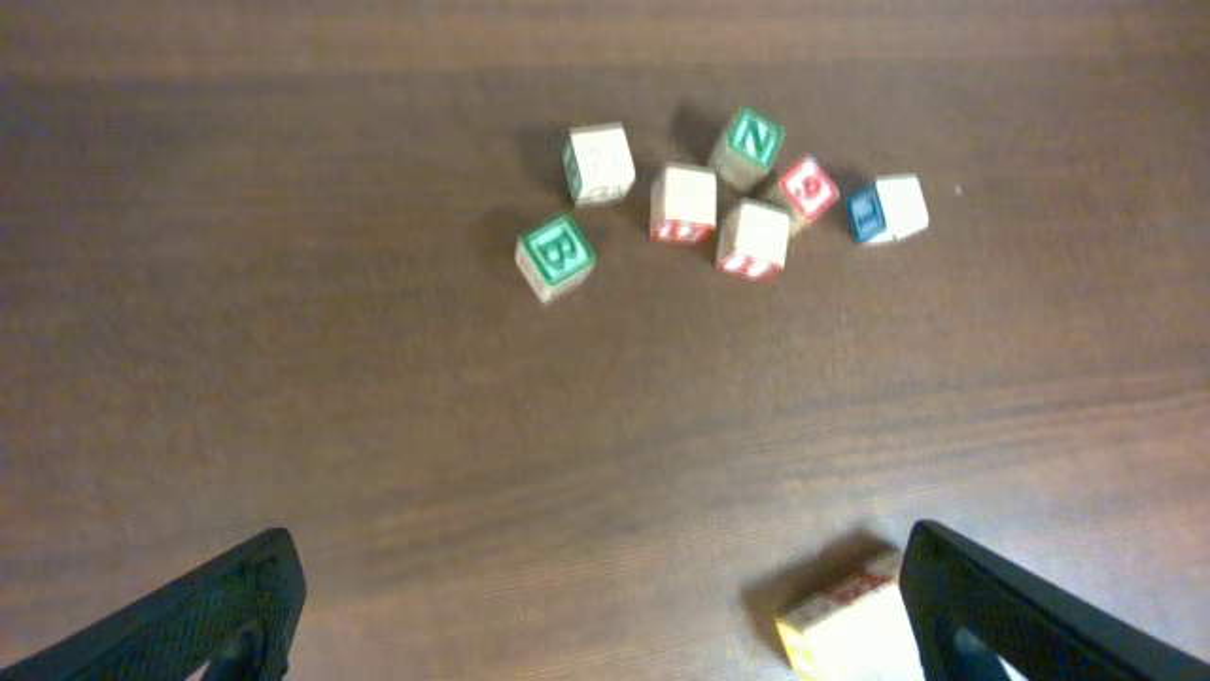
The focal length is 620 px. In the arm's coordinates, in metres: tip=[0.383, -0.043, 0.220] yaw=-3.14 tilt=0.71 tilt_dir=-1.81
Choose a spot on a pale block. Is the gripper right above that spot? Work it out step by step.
Pale block: at (598, 163)
Spot straight below the gripper: (513, 507)
Error right in the image ≈ 0.035 m
Error up in the image ≈ 0.180 m
Image right, in the arm's axes = (cos(yaw), sin(yaw)) = (cos(-3.14), sin(-3.14)) = (-1.000, -0.002)
Image up, in the arm's axes = (-sin(yaw), cos(yaw)) = (0.002, -1.000)
Move = error right · image right + error up · image up = 0.035 · (-1.000, -0.002) + 0.180 · (0.002, -1.000) = (-0.035, -0.180) m
Goal = tip + move = (0.383, -0.043) + (-0.035, -0.180) = (0.348, -0.223) m
Distance to move = √((-0.035)² + (-0.180)²) = 0.183 m
Lined up (within 0.02 m)? 0.183 ≥ 0.02, so no
